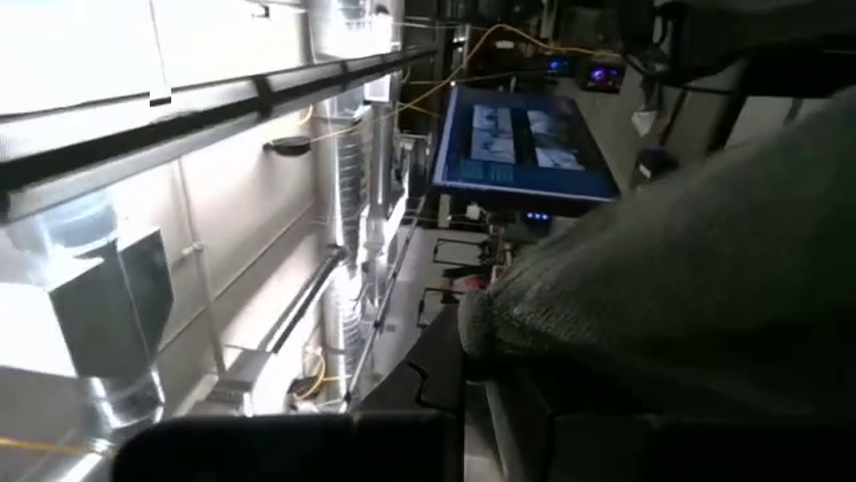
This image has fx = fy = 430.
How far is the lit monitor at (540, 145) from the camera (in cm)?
106.8
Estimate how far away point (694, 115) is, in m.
0.873
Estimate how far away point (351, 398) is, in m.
4.894
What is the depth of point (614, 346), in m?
0.073
